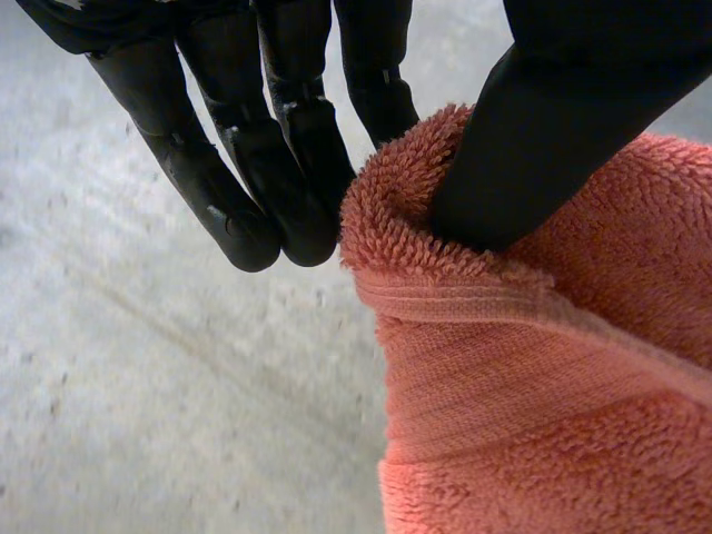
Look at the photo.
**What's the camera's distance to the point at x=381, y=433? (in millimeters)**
643 mm

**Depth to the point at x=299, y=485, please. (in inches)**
23 in

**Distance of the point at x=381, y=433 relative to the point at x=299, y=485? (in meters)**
0.13 m

